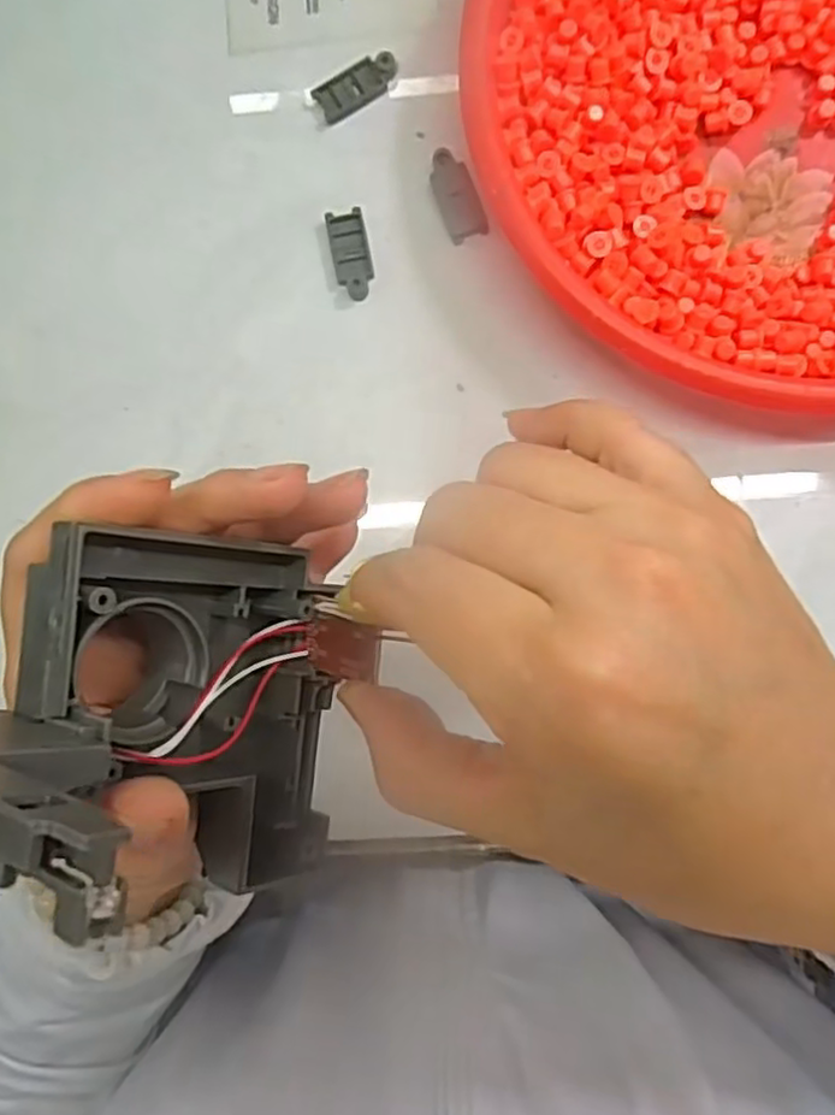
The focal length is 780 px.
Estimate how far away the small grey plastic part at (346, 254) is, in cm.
31.3
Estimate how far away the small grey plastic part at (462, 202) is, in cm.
31.0
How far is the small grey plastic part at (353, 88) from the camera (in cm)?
31.6
